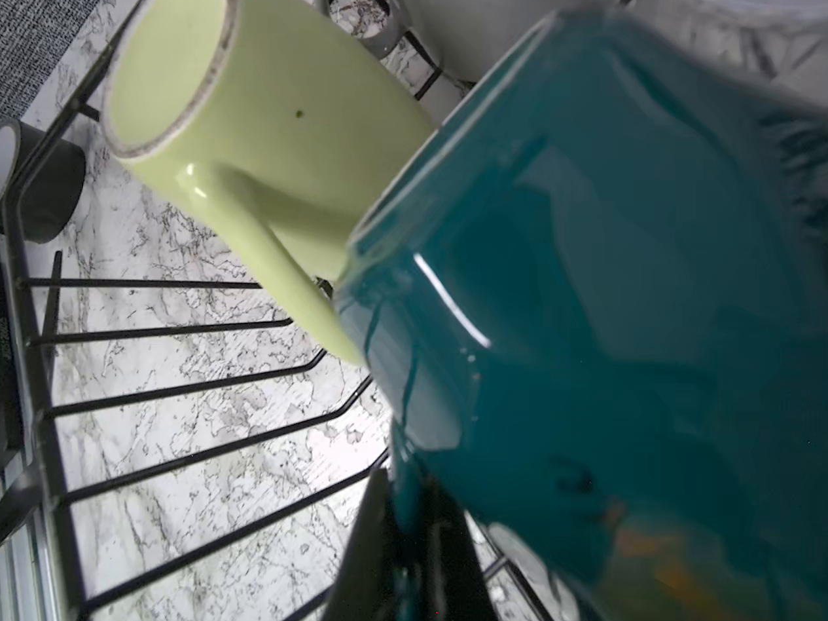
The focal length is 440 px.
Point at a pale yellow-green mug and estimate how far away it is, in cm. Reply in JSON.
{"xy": [256, 118], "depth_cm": 10.3}
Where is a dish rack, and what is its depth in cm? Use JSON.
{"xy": [72, 604], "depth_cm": 9.9}
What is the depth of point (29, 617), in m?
0.286
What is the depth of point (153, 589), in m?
0.244
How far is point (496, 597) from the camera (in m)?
0.061
